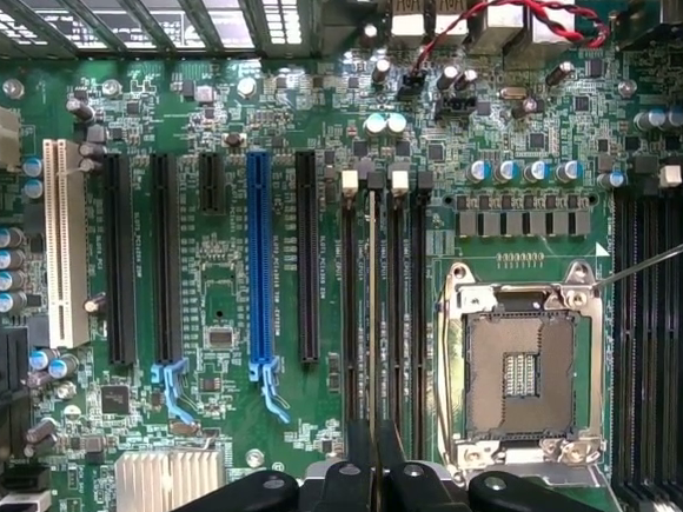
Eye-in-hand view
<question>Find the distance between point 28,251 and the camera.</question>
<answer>0.200 metres.</answer>
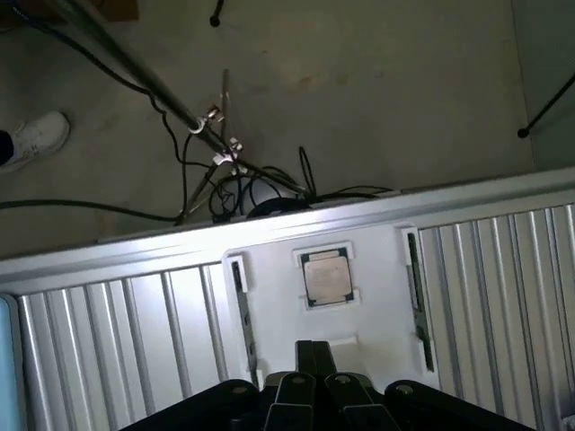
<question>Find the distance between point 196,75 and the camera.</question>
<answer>1.189 metres.</answer>
